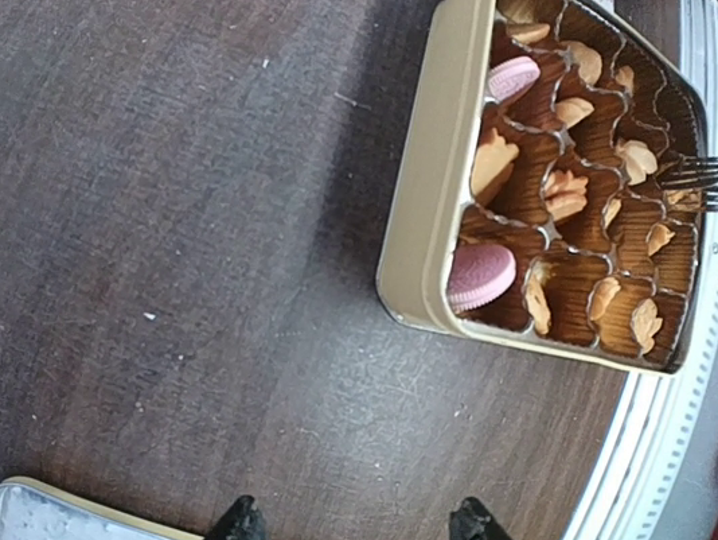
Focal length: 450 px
Estimate the camera's range to the surface at (238, 173). A rough figure will do. -> 18 centimeters.
Please give distance of the surface at (179, 353) from the surface at (663, 125). A rough figure will do. -> 29 centimeters.
What is the depth value of the surface at (461, 520)? A rough figure will do. -> 8 centimeters.
The surface at (461, 520) is how far from the surface at (238, 173)? A rough figure will do. -> 16 centimeters.
Is it the case that the surface at (518, 515) lies farther from the camera than the surface at (374, 216)? -> Yes.
